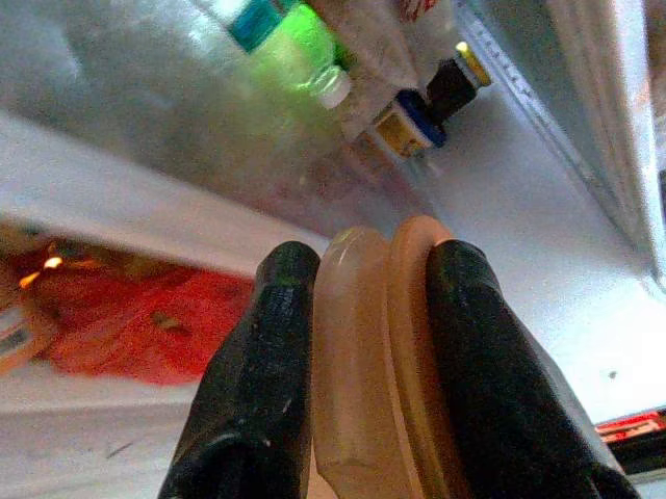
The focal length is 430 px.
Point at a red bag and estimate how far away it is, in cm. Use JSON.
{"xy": [156, 330], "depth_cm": 31.2}
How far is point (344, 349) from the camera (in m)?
0.08
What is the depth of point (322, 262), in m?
0.10
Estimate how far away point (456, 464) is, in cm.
6.0
